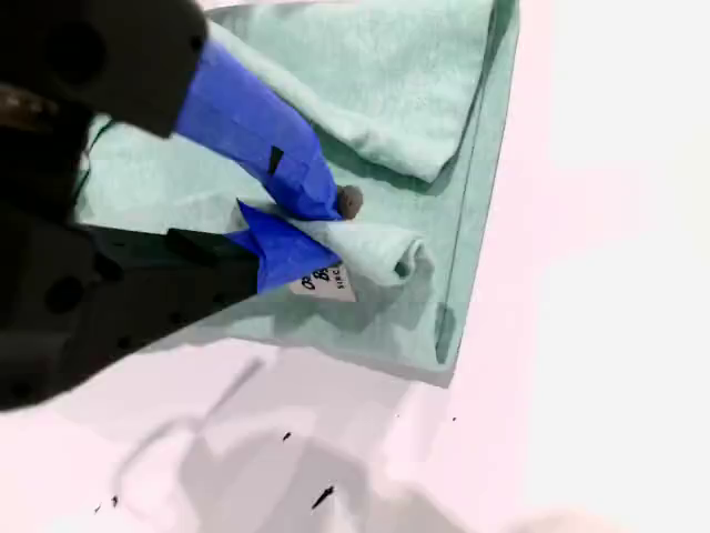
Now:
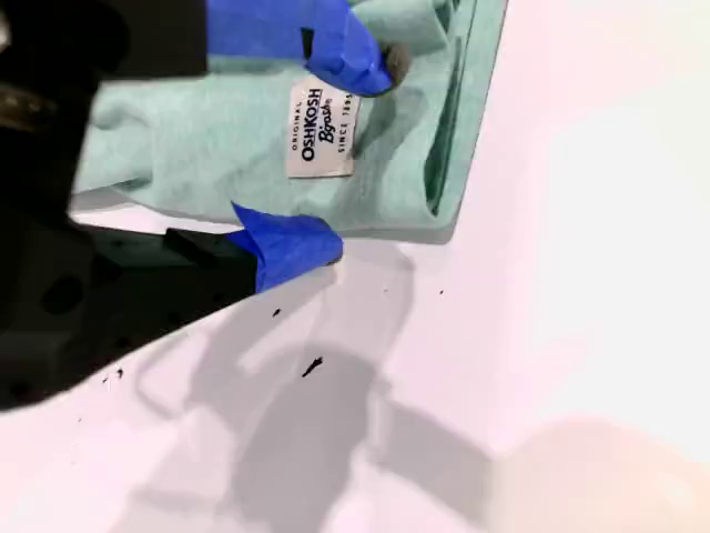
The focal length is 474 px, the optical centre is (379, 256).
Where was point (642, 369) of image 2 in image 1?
[645, 461]
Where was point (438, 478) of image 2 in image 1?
out of view
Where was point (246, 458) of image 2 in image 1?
out of view
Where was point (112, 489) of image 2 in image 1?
out of view
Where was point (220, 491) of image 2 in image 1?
out of view
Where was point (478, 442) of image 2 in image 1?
out of view
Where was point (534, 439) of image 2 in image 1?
out of view
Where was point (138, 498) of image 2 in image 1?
out of view
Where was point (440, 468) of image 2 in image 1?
out of view
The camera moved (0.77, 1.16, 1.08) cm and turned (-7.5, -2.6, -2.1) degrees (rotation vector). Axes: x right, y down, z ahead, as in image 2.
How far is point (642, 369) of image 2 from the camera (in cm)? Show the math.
Same point in image 1: (645, 461)
Lens distortion: too large to triangulate
Depth ≈ 9.3 cm
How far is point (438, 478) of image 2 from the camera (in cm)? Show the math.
Same point in image 1: out of view, so can't triangulate
Depth ≈ 10.8 cm
